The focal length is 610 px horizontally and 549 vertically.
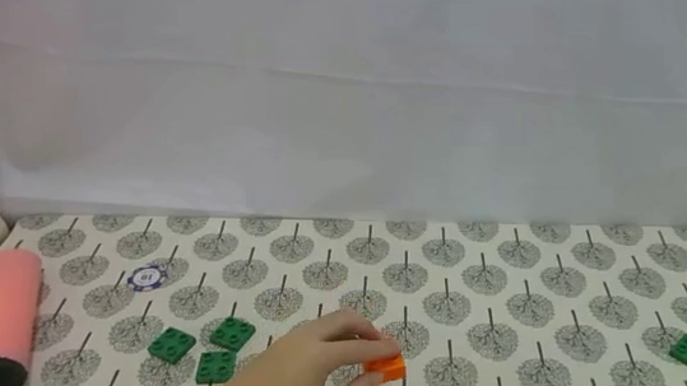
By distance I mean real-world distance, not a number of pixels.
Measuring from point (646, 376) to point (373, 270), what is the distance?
29.9cm

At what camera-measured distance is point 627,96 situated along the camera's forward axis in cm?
62.3

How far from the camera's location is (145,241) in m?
0.740

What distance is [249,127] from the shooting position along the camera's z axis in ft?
2.253

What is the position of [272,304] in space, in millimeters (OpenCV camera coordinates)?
(-72, 129, 650)

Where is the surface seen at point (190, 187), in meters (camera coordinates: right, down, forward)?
(-0.179, -0.007, 0.752)

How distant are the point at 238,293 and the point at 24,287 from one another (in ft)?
0.672

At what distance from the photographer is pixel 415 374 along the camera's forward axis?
572 mm

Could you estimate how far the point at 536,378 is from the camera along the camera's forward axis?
1.831 feet

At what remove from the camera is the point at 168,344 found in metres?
0.606

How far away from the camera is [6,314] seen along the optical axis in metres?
0.608

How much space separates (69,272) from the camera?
0.701 metres

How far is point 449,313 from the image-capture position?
625 mm

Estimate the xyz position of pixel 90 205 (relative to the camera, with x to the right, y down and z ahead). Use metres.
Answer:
(-0.303, 0.016, 0.778)
